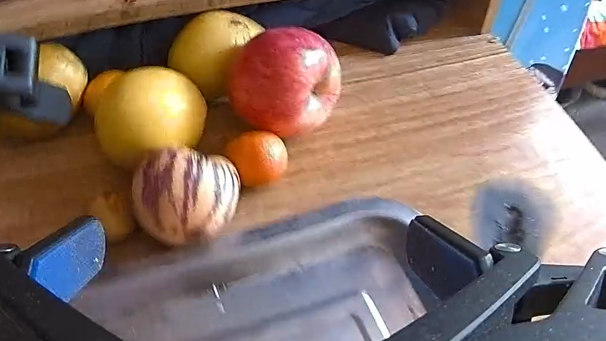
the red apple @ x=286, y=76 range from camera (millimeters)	243
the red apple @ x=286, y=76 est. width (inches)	2.4
